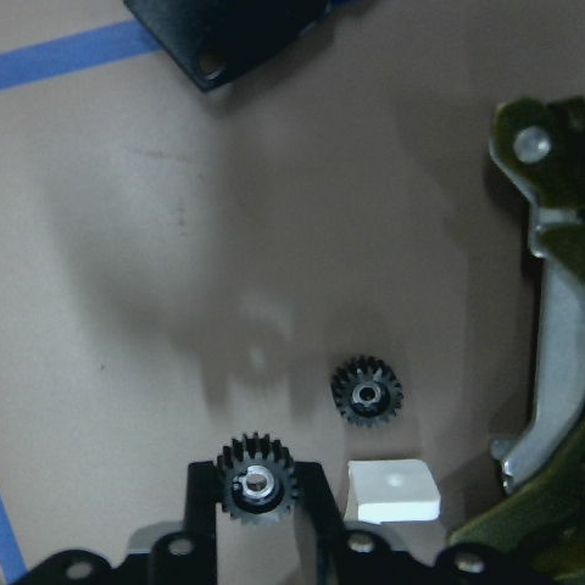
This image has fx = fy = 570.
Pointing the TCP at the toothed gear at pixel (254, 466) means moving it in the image up.
